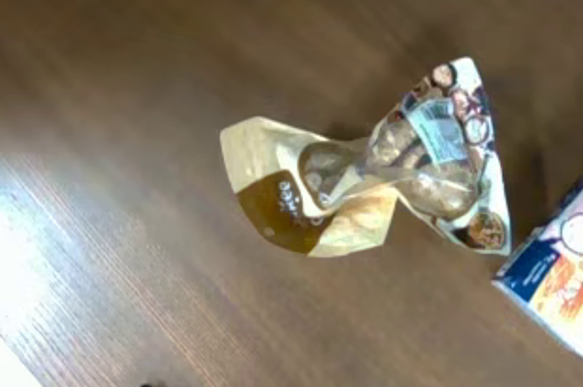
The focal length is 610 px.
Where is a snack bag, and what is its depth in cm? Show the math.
Location: (316, 186)
Opposite edges: (253, 221), (495, 152)
Apparent size = √((495 − 253)² + (221 − 152)²) = 252 px
Actual size ≈ 17.9 cm
Distance from the camera = focal length × actual size ÷ apparent size = 610 × 17.9 ÷ 252 = 43.3 cm
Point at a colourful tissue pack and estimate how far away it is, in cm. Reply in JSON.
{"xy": [580, 273], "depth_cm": 39.2}
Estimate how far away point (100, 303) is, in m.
0.49
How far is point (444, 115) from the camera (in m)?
0.44
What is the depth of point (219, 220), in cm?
49.1
